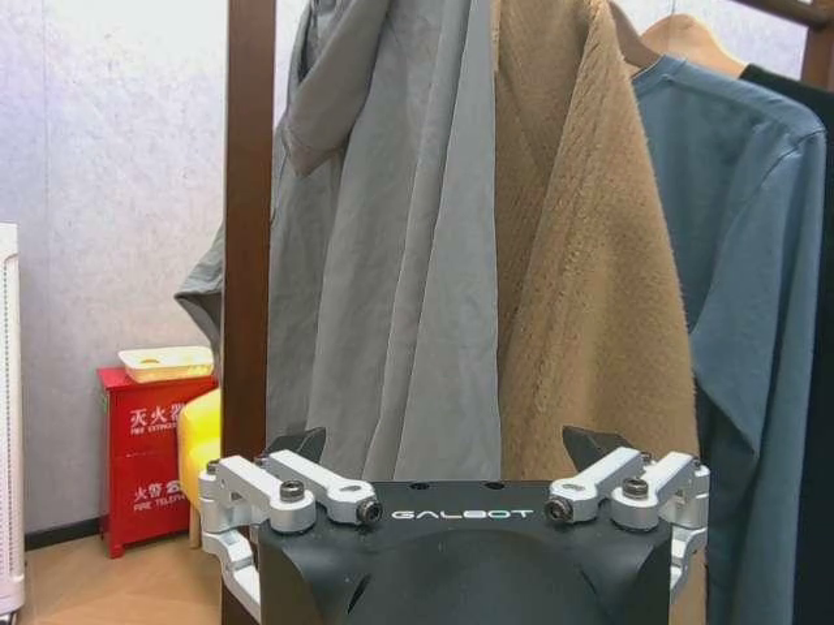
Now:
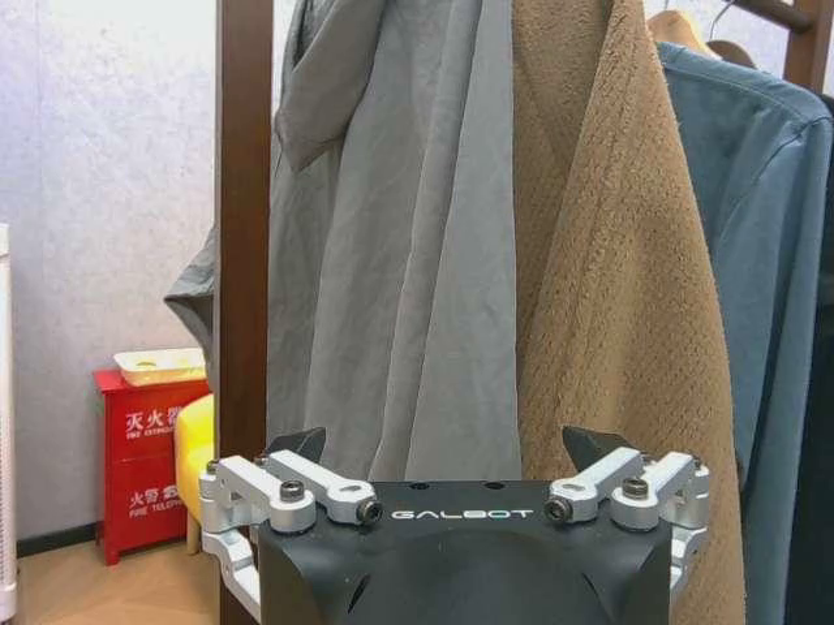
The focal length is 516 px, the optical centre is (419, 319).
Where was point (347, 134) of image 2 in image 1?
[348, 144]
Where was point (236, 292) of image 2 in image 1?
[244, 290]
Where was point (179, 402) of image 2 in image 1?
[182, 399]
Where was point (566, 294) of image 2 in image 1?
[544, 292]
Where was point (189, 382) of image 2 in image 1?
[192, 379]
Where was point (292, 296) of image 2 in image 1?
[296, 293]
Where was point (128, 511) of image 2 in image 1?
[132, 505]
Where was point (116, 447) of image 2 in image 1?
[120, 443]
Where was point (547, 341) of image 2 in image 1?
[528, 333]
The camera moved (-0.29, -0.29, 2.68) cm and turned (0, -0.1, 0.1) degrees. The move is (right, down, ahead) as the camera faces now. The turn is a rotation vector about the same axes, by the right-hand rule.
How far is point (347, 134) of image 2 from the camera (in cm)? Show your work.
Match in image 1: (348, 144)
Lens distortion: small
Corrected for the turn = (348, 144) rotated by (0, 0.1, -0.1) degrees = (349, 144)
Parallax in y = 144 − 134 = 10 px
Pixels from centre = 144 − 319 = -175 px
Depth = (focal length × move down − pixels from centre × move ahead) ÷ parallax = (516 × (-0.29) − (-175) × 2.68) ÷ 10 = (-149.64 − (-469)) ÷ 10 = 319.36 ÷ 10 = 31.9 cm
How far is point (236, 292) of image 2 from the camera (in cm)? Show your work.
Match in image 1: (244, 290)
Lens distortion: small
Corrected for the turn = (244, 290) rotated by (0, 0.1, -0.1) degrees = (245, 290)
Parallax in x = 245 − 236 = 9 px, too small to triangulate
Depth by eye ≈ 38.6 cm
